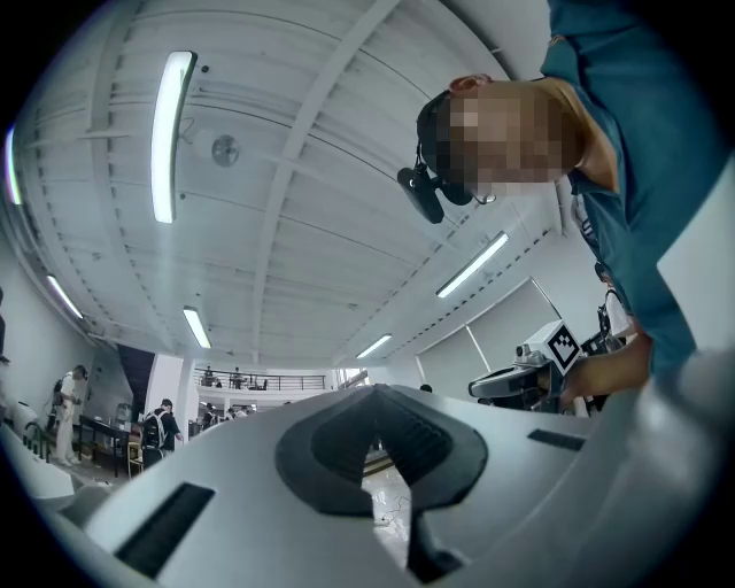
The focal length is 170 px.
How much distance lies between the surface at (423, 318) and the surface at (342, 225), point to point in m? Digits only. 2.73
Tell me how far into the scene the surface at (360, 362) sits, measured from the camera. I need it in m. Digits only. 4.74
Let me know the depth of the surface at (388, 280). I need it in m. Digits only. 2.38
